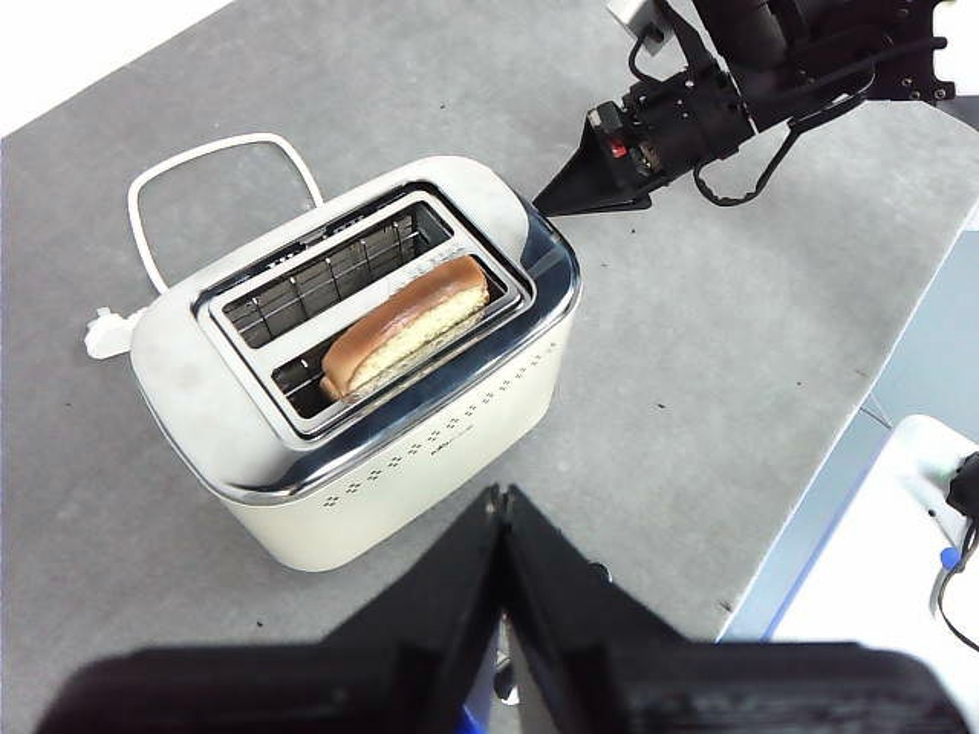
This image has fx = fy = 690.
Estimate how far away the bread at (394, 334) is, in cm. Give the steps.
Actual span ≈ 11.2 cm
Edges: (321, 387), (483, 271)
Span in pixels = √((483 − 321)² + (387 − 271)²) = 199 px
Depth = focal length × actual span / span in pixels = 690 × 11.2 / 199 = 38.8 cm
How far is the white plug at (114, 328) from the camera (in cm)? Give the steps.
Actual span ≈ 3.5 cm
Edges: (114, 312), (114, 355)
Span in pixels = 355 − 312 = 43 px
Depth = focal length × actual span / span in pixels = 690 × 3.5 / 43 = 56.2 cm
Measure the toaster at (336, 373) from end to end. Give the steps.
Actual span ≈ 25.1 cm
Edges: (192, 470), (554, 228)
Span in pixels = √((554 − 192)² + (470 − 228)²) = 435 px
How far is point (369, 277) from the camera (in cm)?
47.0
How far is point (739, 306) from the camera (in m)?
0.635
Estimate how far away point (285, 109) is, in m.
0.713
